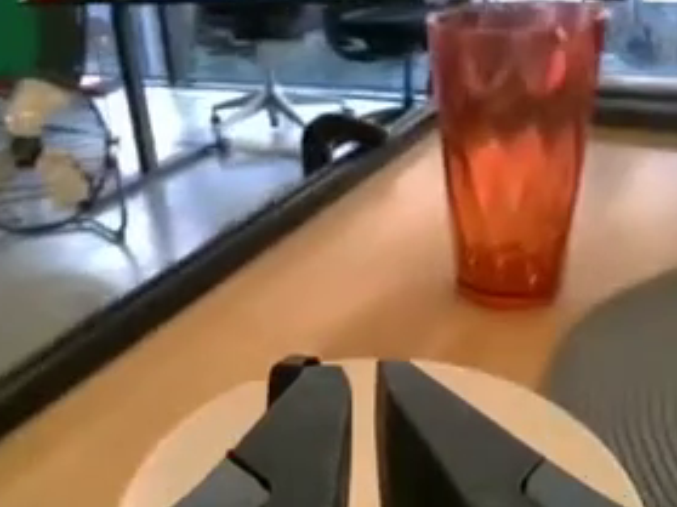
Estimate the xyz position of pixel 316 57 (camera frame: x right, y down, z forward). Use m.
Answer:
(-0.096, -0.792, 3.180)

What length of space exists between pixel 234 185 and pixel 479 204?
93.65 inches

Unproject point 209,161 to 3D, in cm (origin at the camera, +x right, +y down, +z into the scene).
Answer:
(-49.7, -35.1, 297.7)

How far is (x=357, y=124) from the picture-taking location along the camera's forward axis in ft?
2.186

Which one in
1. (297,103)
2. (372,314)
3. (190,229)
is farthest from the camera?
(297,103)

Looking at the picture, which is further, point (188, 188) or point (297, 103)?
point (297, 103)

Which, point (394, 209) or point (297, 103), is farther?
point (297, 103)

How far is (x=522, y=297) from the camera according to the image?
0.449 metres

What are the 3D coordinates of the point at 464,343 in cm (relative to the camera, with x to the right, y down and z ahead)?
(6.6, 4.8, 42.5)

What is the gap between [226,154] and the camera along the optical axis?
3.054 metres

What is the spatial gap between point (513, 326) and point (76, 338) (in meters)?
0.241

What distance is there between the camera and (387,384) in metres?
0.094

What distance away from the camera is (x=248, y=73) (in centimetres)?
347.2

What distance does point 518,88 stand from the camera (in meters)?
0.393

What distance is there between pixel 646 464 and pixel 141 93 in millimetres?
2631

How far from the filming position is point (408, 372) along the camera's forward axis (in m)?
0.098

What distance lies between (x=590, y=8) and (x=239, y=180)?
2.420 m

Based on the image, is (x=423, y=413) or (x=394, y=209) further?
(x=394, y=209)

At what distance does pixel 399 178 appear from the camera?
65.1 centimetres

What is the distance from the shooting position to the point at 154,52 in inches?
141.02

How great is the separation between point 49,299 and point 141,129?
2.873 ft

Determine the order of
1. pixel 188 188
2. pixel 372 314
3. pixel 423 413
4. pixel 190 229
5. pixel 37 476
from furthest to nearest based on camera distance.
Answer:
pixel 188 188, pixel 190 229, pixel 372 314, pixel 37 476, pixel 423 413

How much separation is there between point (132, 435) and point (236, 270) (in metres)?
0.168
